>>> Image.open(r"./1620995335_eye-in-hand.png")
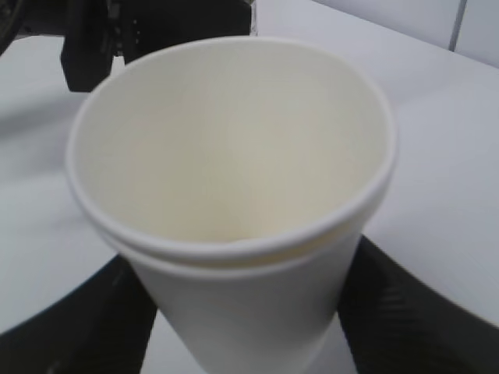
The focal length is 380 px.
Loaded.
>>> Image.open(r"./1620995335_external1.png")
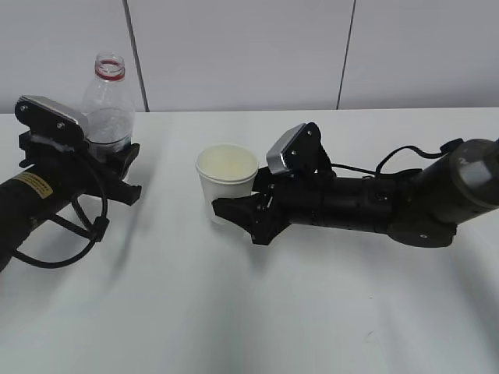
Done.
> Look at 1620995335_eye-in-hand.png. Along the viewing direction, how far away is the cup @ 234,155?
13.6cm
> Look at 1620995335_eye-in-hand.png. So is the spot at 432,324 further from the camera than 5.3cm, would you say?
yes
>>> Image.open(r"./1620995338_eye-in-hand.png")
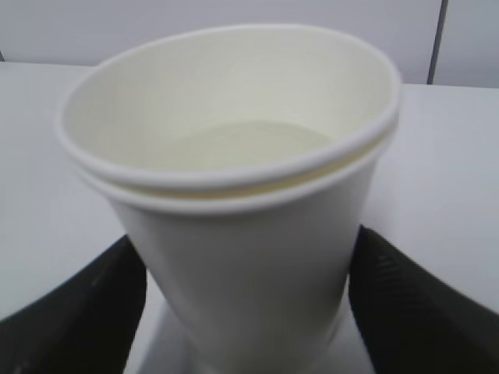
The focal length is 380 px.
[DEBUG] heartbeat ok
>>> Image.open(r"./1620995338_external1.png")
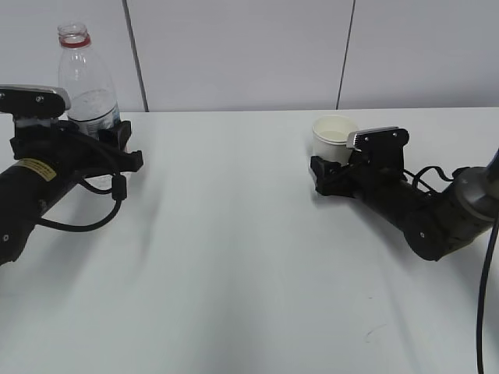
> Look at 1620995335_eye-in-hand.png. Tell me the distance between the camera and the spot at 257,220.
15.7cm
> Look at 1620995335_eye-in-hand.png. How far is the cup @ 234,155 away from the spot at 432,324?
8.3cm
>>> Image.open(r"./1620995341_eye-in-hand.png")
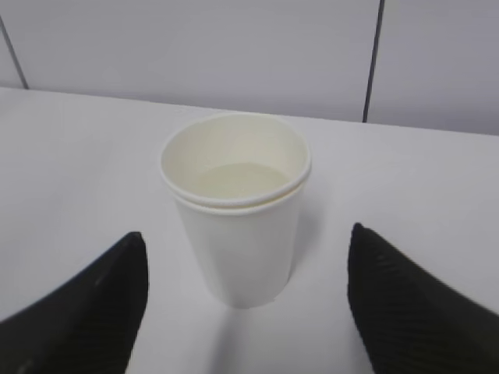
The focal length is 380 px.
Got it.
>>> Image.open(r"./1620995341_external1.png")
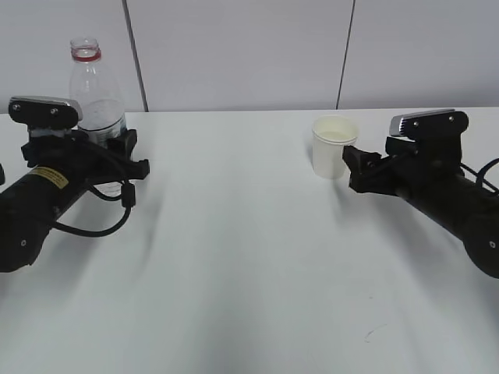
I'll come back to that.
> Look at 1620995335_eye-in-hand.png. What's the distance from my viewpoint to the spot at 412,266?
21.3cm
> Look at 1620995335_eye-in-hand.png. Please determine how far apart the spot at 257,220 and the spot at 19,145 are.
29.0cm
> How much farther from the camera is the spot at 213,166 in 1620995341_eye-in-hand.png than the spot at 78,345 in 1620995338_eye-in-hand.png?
14.7cm
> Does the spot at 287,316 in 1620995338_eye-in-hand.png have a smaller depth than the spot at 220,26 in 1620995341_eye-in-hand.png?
yes
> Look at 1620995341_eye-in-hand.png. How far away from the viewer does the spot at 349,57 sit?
34.7cm
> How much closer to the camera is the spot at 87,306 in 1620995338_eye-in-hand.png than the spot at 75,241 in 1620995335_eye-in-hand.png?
17.2cm
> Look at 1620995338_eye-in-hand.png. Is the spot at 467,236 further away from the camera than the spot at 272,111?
yes
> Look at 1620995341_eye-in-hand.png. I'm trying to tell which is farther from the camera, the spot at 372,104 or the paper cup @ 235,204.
the spot at 372,104
